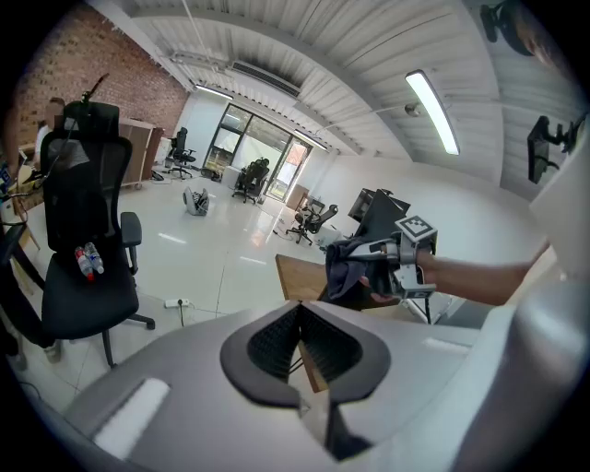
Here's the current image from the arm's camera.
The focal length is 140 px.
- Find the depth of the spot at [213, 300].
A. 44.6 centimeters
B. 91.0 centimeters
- B
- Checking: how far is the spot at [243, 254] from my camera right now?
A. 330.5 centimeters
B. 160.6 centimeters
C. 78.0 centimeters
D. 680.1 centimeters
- B
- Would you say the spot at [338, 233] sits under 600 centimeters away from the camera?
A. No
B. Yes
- B
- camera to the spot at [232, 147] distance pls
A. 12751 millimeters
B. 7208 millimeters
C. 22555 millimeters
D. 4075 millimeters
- D
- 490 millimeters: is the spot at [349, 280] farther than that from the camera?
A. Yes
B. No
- B
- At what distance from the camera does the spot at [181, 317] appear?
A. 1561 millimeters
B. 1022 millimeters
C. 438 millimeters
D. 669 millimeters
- D
